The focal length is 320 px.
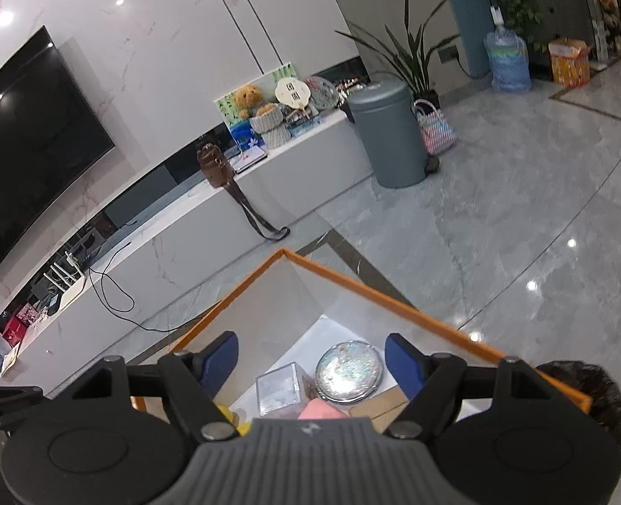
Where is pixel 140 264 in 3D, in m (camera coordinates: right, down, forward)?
(-0.707, 0.046, 1.195)

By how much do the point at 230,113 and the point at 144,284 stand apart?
82.4 centimetres

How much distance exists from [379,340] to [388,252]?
750mm

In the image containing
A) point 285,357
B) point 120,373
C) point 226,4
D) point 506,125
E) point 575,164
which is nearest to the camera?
point 120,373

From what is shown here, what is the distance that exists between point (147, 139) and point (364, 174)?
3.231 ft

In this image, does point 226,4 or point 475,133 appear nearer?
point 226,4

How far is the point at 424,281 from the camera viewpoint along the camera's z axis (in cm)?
87.9

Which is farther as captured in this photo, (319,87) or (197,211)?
(319,87)

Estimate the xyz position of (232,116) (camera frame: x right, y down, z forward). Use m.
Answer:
(-0.344, -0.601, 1.289)

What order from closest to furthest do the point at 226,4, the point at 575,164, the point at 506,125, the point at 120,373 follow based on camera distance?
1. the point at 120,373
2. the point at 575,164
3. the point at 226,4
4. the point at 506,125

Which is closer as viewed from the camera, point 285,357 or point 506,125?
point 285,357

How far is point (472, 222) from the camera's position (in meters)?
0.960

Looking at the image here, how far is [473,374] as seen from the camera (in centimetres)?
8.5

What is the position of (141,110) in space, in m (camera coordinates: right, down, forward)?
(-0.726, -0.617, 1.136)

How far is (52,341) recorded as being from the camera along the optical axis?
1149 mm

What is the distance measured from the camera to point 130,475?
0.038m

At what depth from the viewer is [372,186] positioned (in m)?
1.352

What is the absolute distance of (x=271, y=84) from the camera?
1.271 m

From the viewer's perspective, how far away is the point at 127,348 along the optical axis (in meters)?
1.244

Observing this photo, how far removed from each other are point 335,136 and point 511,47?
134.7cm

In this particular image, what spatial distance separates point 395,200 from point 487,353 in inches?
43.40

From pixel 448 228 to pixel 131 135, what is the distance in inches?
52.06

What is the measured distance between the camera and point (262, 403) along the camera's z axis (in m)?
0.276
